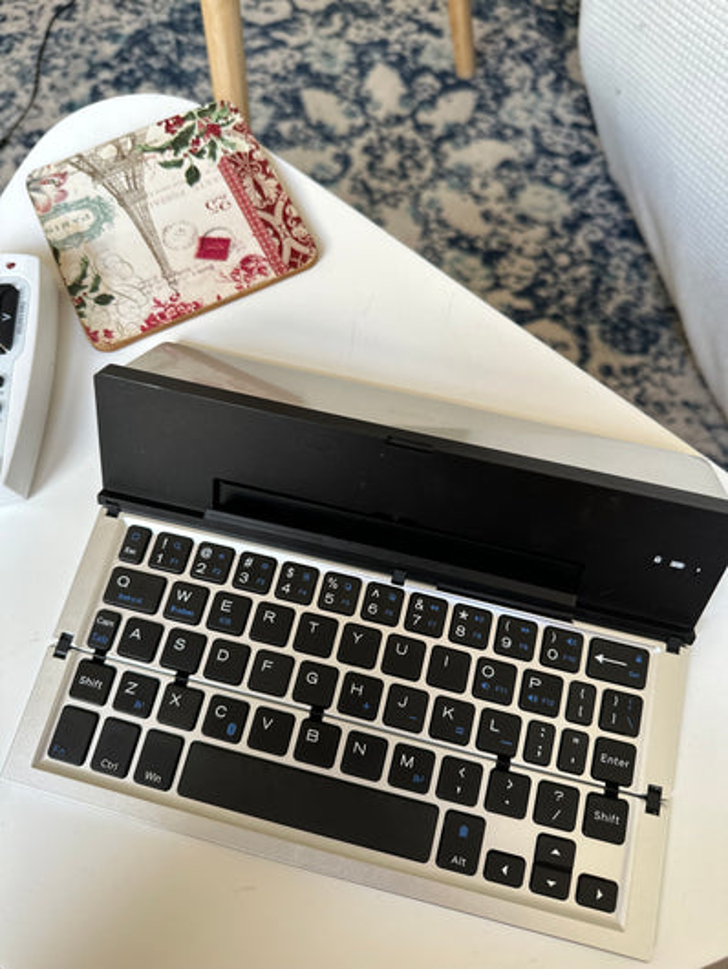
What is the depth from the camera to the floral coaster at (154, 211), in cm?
59.0
